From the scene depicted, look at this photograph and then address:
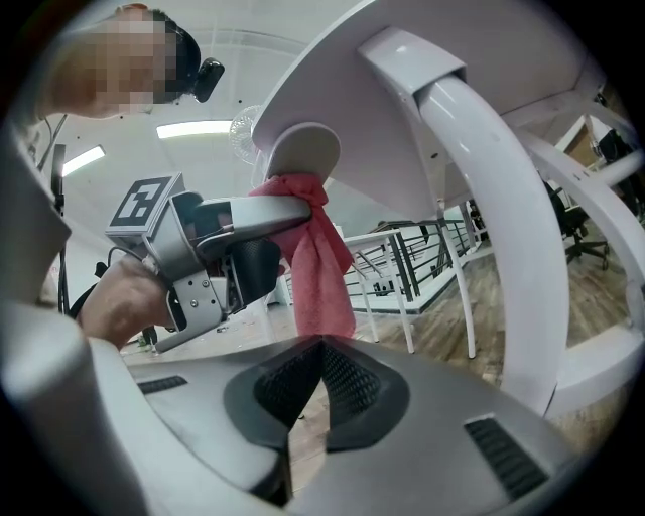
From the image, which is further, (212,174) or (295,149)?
(212,174)

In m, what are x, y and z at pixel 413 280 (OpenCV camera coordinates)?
(1.025, 0.280, 1.518)

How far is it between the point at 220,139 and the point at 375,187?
3572mm

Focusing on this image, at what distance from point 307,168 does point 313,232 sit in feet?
0.225

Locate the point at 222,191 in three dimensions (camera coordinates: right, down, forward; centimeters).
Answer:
(-271.2, -174.1, 354.6)

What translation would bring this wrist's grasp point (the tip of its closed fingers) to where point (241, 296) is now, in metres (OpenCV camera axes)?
(-0.076, -0.010, 0.038)

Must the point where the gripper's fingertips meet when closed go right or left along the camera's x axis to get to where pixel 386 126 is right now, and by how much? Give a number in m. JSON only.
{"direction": "right", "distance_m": 0.077}

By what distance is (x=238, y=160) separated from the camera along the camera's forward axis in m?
2.860

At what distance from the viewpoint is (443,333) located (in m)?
0.796

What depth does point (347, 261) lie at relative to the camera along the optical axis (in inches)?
7.26

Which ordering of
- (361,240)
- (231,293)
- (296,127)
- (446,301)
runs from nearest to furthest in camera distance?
(296,127) → (231,293) → (361,240) → (446,301)

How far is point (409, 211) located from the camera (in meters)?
0.428

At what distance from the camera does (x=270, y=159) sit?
0.126 m

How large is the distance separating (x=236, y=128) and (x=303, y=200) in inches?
11.34

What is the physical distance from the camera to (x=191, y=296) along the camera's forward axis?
0.091m

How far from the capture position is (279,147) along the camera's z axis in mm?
115

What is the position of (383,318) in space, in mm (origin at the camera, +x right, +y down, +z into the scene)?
(666, 682, 1487)

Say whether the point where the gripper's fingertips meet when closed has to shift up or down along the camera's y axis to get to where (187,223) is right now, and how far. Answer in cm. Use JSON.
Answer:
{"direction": "up", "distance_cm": 8.0}

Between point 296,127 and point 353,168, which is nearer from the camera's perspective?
point 296,127

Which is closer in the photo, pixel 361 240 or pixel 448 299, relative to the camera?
pixel 361 240

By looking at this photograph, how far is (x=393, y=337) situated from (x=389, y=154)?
1.255m

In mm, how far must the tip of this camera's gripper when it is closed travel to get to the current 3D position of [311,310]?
36

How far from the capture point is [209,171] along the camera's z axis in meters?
2.792

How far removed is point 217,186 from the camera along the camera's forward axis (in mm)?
3311

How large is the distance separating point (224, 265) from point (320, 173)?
0.145m

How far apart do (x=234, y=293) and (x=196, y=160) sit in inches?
156.98

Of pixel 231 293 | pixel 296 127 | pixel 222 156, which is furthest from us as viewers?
pixel 222 156
